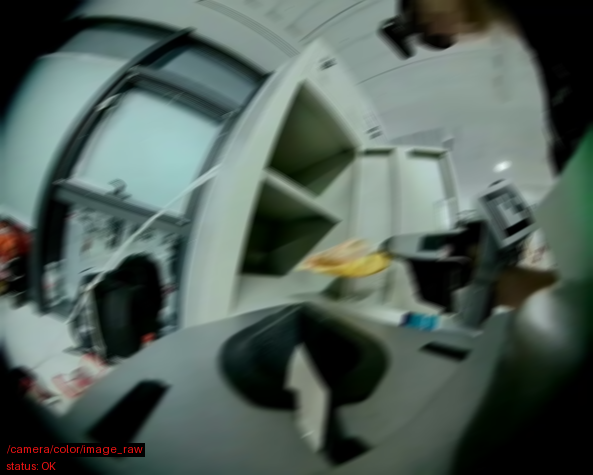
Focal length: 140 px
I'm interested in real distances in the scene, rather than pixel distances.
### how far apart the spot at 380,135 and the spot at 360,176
484 mm.

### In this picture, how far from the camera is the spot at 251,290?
239 mm.

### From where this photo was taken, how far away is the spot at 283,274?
485 mm.

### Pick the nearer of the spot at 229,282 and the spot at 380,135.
The spot at 229,282.

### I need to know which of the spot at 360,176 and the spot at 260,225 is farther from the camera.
The spot at 260,225.

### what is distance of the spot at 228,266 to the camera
130 mm.

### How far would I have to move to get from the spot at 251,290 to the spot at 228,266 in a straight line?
130 mm.

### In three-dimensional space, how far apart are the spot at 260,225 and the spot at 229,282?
486 mm.

